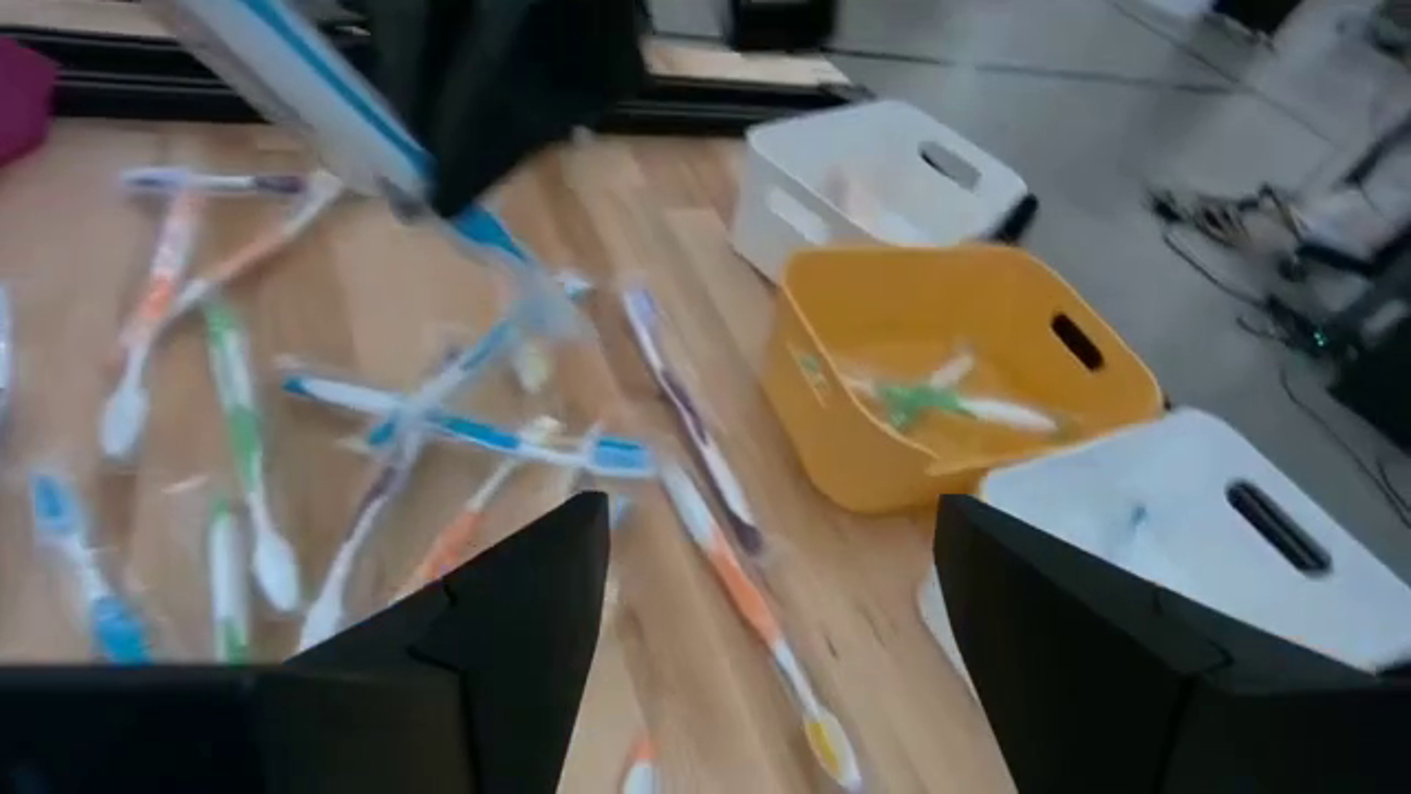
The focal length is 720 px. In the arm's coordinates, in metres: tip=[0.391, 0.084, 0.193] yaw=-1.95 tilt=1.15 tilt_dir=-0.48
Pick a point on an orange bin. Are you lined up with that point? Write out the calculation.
Orange bin: at (889, 309)
Where the gripper would land if it went straight down: below the image
Offset right in the image ≈ 0.147 m
Offset up in the image ≈ 0.301 m
Image right, in the arm's axes = (cos(yaw), sin(yaw)) = (cos(-1.95), sin(-1.95)) = (-0.370, -0.929)
Image up, in the arm's axes = (-sin(yaw), cos(yaw)) = (0.929, -0.370)
Move = offset right * image right + offset up * image up = 0.147 * (-0.370, -0.929) + 0.301 * (0.929, -0.370) = (0.225, -0.248) m
New position = tip + move = (0.391, 0.084) + (0.225, -0.248) = (0.616, -0.164) m
Distance to move = sqrt(0.225^2 + (-0.248)^2) = 0.335 m
Lined up (within 0.02 m)? 0.335 >= 0.02, so no
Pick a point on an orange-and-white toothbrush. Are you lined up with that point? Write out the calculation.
Orange-and-white toothbrush: at (830, 746)
Where the gripper would land if it went straight down: below the image
Offset right in the image ≈ 0.086 m
Offset up in the image ≈ 0.040 m
Image right, in the arm's axes = (cos(yaw), sin(yaw)) = (cos(-1.95), sin(-1.95)) = (-0.370, -0.929)
Image up, in the arm's axes = (-sin(yaw), cos(yaw)) = (0.929, -0.370)
Move = offset right * image right + offset up * image up = 0.086 * (-0.370, -0.929) + 0.040 * (0.929, -0.370) = (0.005, -0.095) m
New position = tip + move = (0.391, 0.084) + (0.005, -0.095) = (0.396, -0.011) m
Distance to move = sqrt(0.005^2 + (-0.095)^2) = 0.095 m
Lined up (within 0.02 m)? 0.095 >= 0.02, so no
